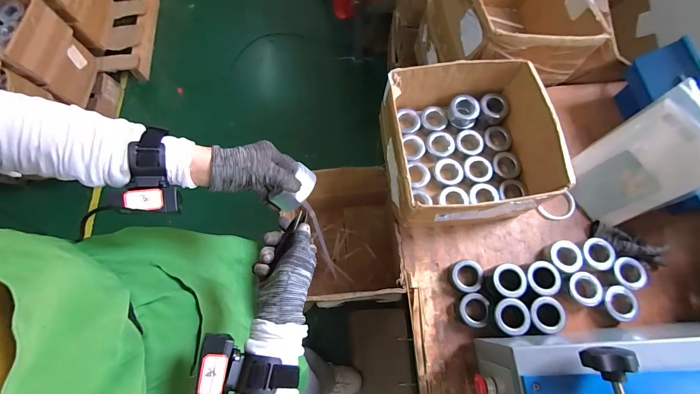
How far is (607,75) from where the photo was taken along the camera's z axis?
82.6 centimetres

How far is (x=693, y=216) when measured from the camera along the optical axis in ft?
2.424

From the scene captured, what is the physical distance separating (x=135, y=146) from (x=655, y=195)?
3.078 ft

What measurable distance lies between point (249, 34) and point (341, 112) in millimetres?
701

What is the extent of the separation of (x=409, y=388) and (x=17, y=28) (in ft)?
6.720

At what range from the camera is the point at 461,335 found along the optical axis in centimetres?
66.5

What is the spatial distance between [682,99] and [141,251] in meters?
0.995

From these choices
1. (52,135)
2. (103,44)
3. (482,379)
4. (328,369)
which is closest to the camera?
(52,135)

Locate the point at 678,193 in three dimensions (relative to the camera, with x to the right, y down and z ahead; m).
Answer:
(0.667, -0.006, 0.633)

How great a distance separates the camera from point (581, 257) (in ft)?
2.226

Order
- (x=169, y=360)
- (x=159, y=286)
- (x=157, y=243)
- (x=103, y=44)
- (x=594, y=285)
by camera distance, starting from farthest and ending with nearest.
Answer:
(x=103, y=44), (x=594, y=285), (x=157, y=243), (x=159, y=286), (x=169, y=360)

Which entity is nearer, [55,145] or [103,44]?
[55,145]

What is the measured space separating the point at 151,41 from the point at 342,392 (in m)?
1.977

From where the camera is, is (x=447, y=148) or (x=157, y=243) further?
(x=447, y=148)

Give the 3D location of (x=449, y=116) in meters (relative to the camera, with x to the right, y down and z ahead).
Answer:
(0.249, -0.201, 0.780)

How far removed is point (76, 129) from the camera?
0.328 meters

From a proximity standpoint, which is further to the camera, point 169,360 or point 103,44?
point 103,44

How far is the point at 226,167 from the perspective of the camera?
38.1 cm

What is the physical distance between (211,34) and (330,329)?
1.719m

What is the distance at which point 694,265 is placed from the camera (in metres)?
0.692

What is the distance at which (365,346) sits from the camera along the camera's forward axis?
1.214 m

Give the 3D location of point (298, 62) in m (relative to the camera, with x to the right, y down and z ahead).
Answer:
(-0.294, -0.768, 1.777)

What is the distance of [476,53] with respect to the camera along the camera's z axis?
719 millimetres
